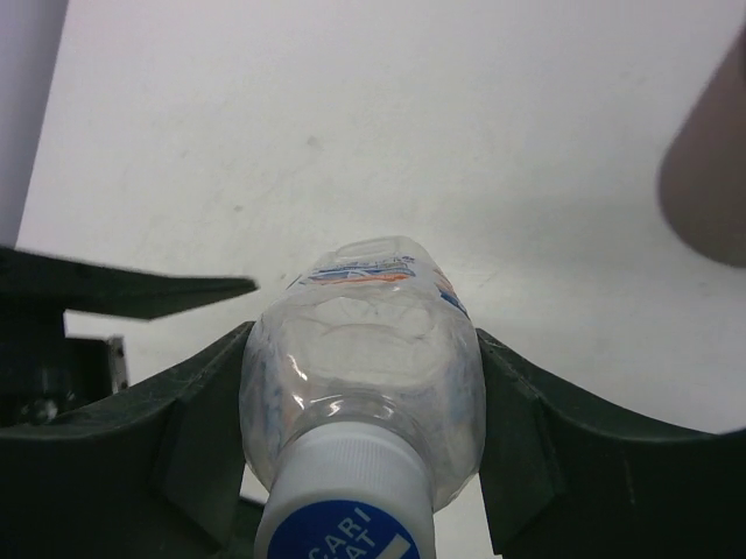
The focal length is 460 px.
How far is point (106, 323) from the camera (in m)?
0.641
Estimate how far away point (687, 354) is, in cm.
42.6
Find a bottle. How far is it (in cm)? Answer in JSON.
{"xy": [361, 401], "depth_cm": 10.1}
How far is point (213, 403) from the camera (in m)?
0.100
